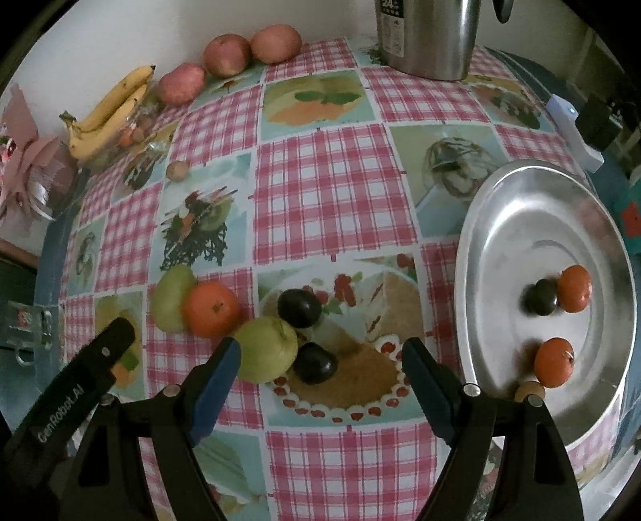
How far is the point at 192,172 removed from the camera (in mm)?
225

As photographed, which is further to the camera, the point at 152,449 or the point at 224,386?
the point at 152,449

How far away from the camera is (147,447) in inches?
6.32

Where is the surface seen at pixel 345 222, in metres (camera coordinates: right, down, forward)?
(0.020, -0.039, 0.179)

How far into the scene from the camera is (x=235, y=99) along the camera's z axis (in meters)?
0.244

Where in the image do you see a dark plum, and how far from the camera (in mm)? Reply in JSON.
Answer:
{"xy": [315, 362], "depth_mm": 142}

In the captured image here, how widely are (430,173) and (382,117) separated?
0.078m

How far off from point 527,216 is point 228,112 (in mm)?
336

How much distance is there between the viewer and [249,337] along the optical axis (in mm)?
135

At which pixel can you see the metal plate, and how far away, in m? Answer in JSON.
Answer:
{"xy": [521, 224], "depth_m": 0.149}

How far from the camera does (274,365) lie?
133mm

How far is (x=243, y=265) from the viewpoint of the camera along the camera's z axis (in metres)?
0.187

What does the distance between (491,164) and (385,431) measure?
238mm

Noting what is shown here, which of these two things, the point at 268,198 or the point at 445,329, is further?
the point at 268,198

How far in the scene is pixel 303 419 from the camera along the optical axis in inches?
5.97

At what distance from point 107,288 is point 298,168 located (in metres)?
0.264

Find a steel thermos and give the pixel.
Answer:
(428, 36)

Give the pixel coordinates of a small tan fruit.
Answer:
(528,391)

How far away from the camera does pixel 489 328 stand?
0.140 meters

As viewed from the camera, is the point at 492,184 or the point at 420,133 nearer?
the point at 492,184

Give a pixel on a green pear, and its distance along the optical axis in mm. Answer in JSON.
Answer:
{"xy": [266, 348], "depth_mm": 131}

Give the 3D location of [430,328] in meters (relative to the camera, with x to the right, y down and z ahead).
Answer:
(0.075, 0.036, 0.151)
